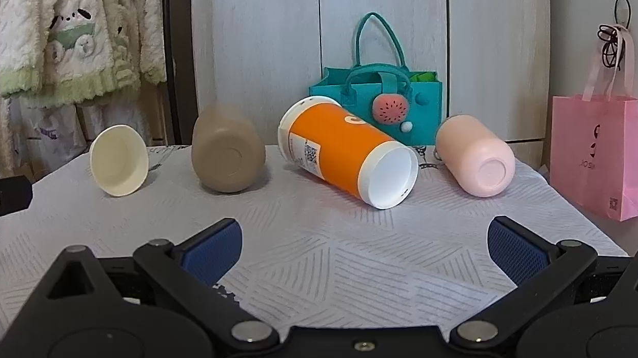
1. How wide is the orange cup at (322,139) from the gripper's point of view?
~2.6 inches
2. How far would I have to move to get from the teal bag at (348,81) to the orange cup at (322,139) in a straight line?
~16.7 inches
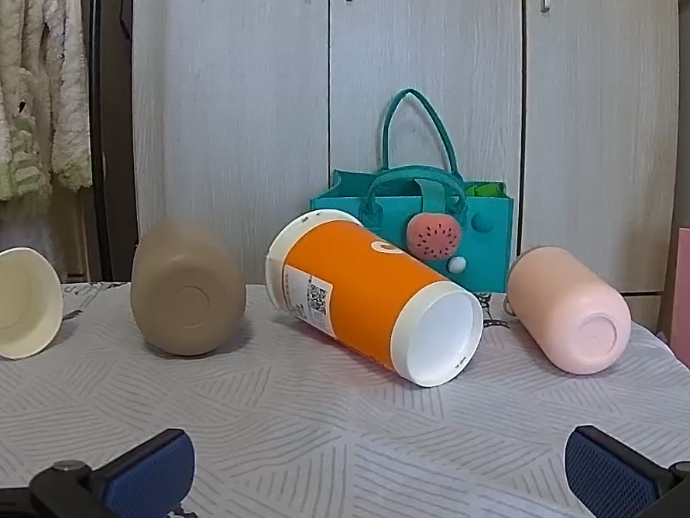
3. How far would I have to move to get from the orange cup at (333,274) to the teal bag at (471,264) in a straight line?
~20.5 inches
